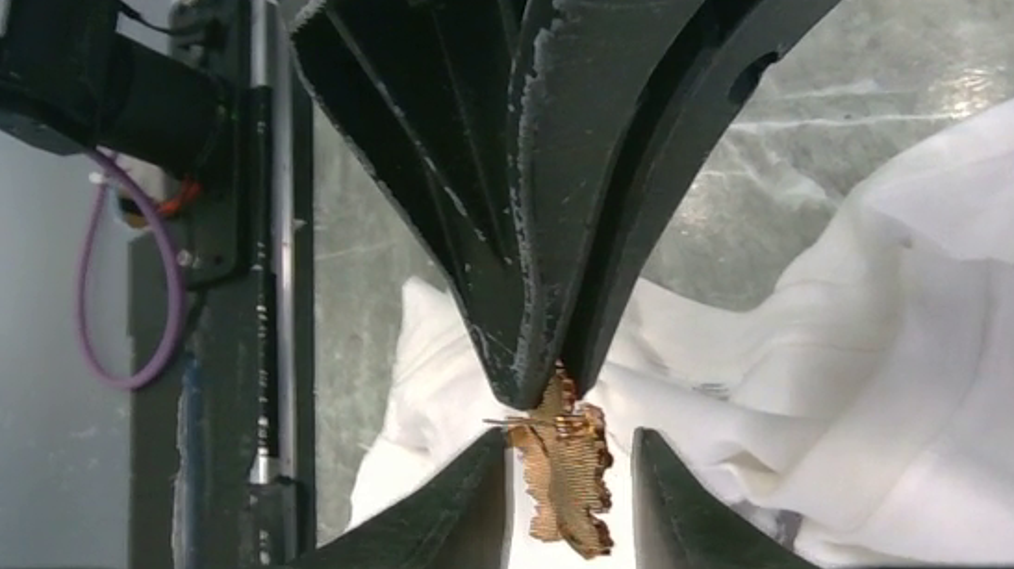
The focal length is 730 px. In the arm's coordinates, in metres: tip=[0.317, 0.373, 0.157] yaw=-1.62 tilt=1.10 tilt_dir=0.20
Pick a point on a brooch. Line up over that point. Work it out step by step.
Brooch: pixel (566, 466)
Where the gripper would land: (570, 443)
Offset right in the image ≈ 0.002 m
Offset up in the image ≈ -0.005 m
Image right, in the arm's axes = (cos(yaw), sin(yaw)) = (cos(-1.62), sin(-1.62)) = (-0.049, -0.999)
Image up, in the arm's axes = (-sin(yaw), cos(yaw)) = (0.999, -0.049)
Move = offset right × image right + offset up × image up = 0.002 × (-0.049, -0.999) + (-0.005) × (0.999, -0.049) = (-0.005, -0.002) m
New position = tip + move = (0.317, 0.373) + (-0.005, -0.002) = (0.312, 0.371) m
Length of the move = √((-0.005)² + (-0.002)²) = 0.005 m
Already lined up (within 0.02 m)? 0.005 < 0.02, so yes
